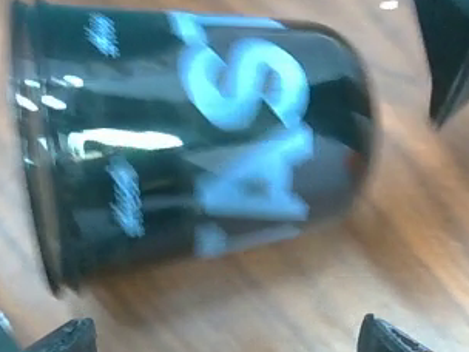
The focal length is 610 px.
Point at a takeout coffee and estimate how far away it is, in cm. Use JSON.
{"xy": [188, 144], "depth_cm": 15.1}
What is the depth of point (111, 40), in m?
0.15
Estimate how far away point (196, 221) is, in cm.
16.2
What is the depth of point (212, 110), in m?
0.15
